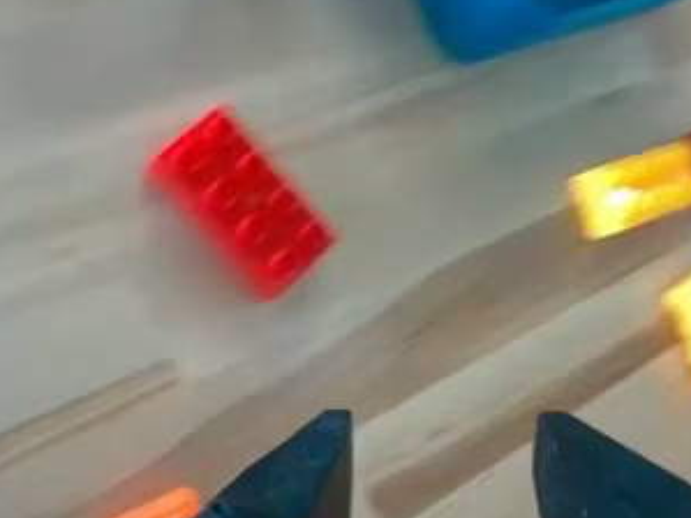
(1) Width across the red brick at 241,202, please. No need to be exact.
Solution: Best guess: 4 centimetres.
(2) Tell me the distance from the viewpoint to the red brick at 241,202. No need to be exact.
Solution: It's 26 centimetres away.
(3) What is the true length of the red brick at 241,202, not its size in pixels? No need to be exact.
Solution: I'd say 6 centimetres.
